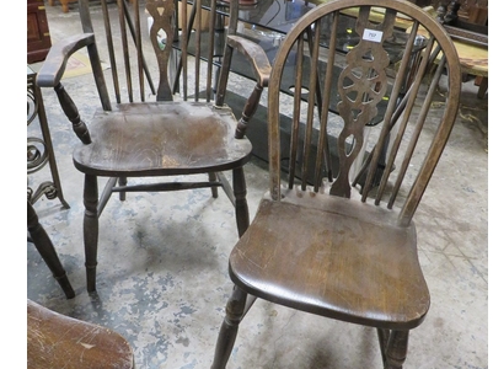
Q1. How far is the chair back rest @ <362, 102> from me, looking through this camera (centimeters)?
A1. about 129.8 centimeters

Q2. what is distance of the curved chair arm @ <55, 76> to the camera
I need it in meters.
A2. about 1.294 meters

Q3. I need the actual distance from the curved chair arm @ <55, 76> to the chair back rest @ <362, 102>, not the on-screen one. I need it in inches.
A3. about 27.5 inches

